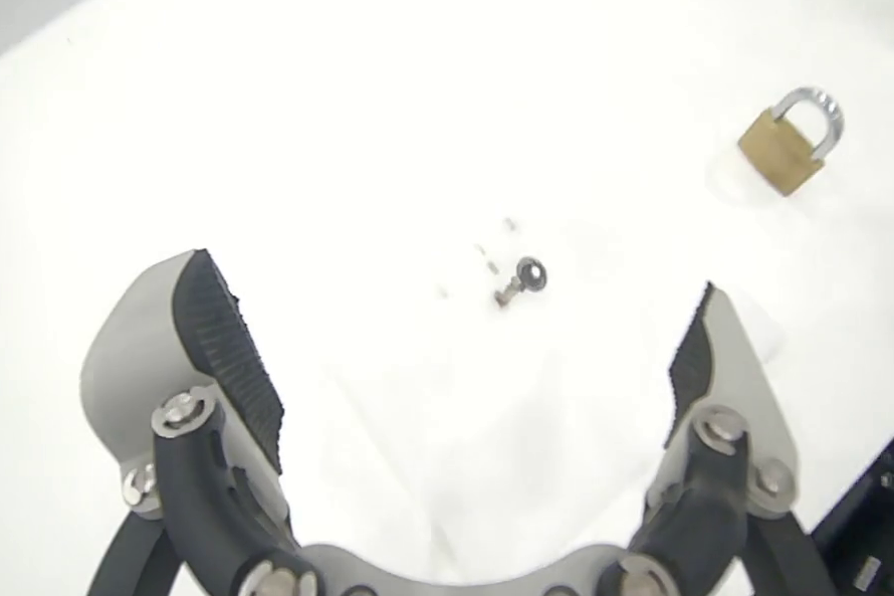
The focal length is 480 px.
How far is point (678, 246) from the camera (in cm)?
27.5
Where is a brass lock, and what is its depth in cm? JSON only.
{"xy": [784, 148], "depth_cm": 26.7}
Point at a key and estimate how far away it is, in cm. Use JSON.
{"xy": [528, 276], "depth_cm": 27.2}
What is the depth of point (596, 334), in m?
0.26
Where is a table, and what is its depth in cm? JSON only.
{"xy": [319, 39], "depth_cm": 34.1}
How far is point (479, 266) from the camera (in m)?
0.28
